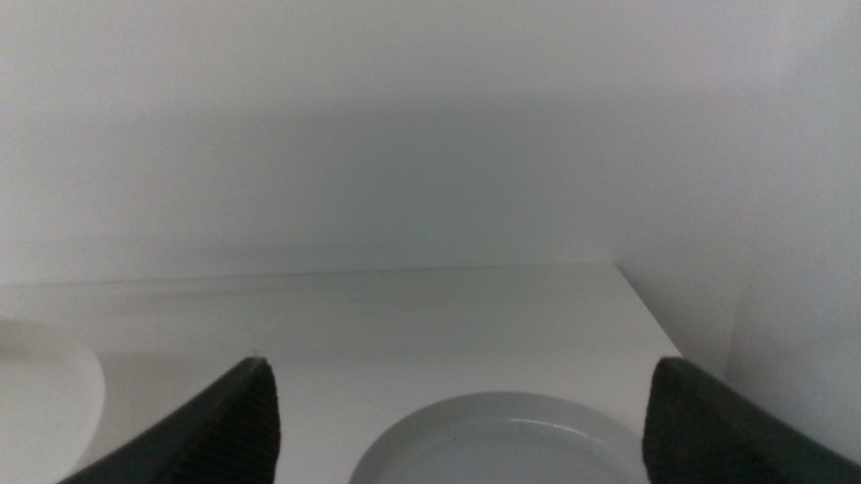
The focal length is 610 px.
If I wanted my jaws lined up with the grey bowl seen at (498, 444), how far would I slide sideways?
right by 1.5 inches

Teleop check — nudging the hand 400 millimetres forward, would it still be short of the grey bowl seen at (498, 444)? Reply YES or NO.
NO

